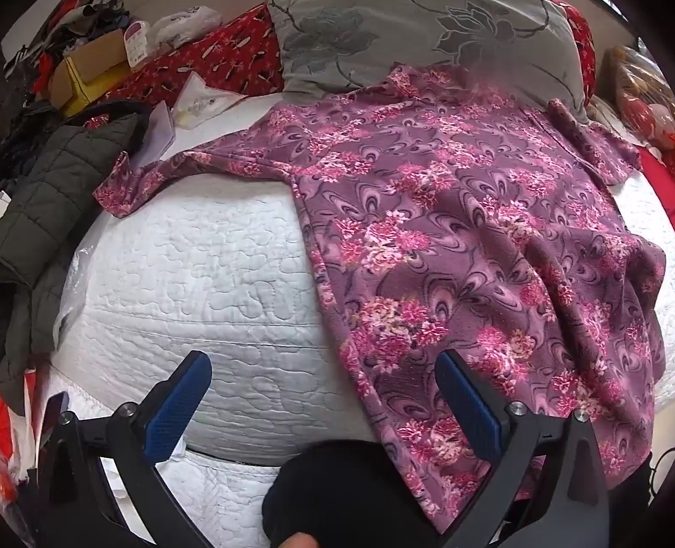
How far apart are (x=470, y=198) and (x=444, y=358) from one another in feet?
0.533

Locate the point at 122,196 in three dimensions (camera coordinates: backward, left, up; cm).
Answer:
(-29.0, 32.1, 11.7)

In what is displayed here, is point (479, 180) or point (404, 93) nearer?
point (479, 180)

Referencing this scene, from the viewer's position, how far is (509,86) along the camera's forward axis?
12.08 inches

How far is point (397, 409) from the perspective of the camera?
16.7 cm

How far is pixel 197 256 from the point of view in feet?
0.790

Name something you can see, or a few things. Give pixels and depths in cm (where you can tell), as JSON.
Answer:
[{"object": "dark quilted jacket", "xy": [35, 217]}, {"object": "white quilted bed", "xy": [198, 278], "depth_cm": 22.9}]

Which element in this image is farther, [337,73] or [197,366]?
[337,73]

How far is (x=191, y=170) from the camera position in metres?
0.293

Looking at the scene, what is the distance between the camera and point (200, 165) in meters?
0.284

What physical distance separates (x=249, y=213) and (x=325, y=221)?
0.084 metres

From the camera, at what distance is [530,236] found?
0.185 m

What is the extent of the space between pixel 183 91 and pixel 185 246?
1.550 ft

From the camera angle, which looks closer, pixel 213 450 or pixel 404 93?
pixel 213 450

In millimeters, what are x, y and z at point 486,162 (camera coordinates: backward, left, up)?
(-234, -160, 119)

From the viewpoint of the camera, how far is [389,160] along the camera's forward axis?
249mm

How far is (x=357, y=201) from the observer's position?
23.3cm

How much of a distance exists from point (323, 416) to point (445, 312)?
123 millimetres
